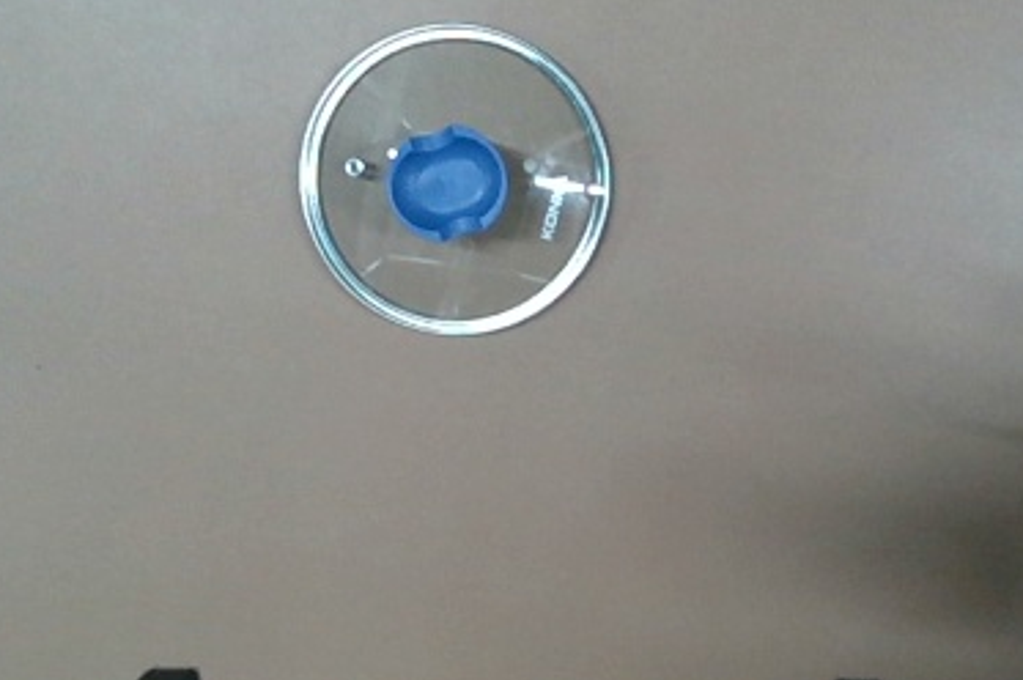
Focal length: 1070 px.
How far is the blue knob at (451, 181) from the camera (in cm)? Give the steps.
Real span ≈ 6.2 cm
Edge pixels: (389, 196), (504, 170)
Span in the image = sqrt((504 - 389)^2 + (196 - 170)^2) = 118 px
Distance = focal length * real span / span in the image = 1070 * 6.2 / 118 = 56.2 cm
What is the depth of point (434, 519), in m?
0.629
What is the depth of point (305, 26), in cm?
58.6
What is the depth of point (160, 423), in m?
0.619
